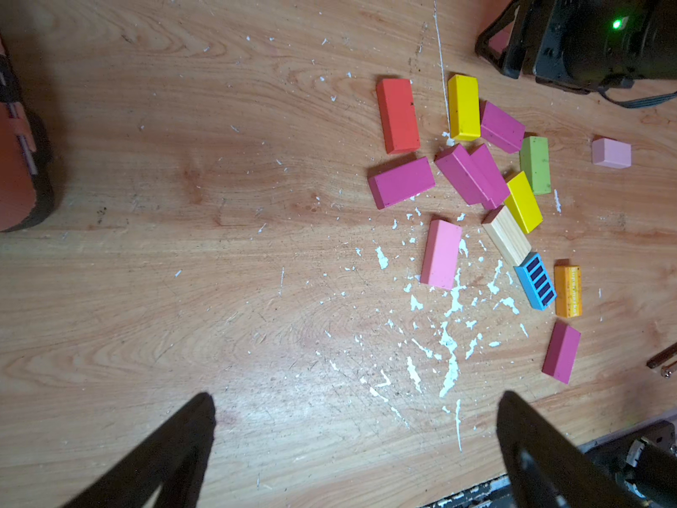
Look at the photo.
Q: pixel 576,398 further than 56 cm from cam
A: no
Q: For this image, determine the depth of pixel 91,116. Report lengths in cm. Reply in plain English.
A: Depth: 19.7 cm.
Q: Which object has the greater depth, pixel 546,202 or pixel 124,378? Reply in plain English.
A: pixel 546,202
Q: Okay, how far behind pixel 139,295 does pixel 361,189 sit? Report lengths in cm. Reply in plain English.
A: 5.0 cm.
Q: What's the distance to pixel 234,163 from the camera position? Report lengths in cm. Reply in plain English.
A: Roughly 22.4 cm from the viewpoint.
